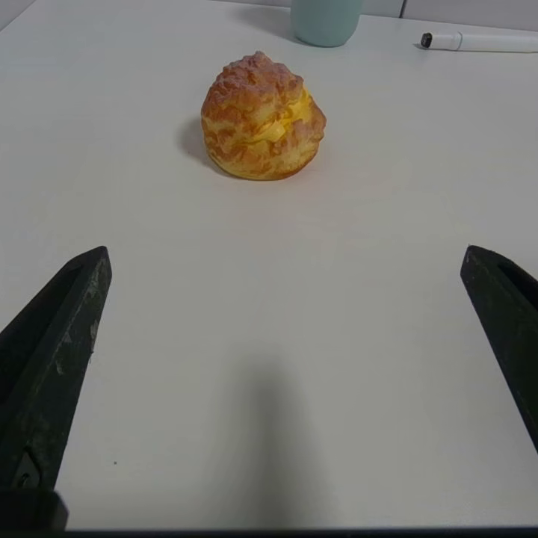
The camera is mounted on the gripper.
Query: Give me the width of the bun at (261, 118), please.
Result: 3.0 inches
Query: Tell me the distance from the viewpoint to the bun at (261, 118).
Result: 10.9 inches
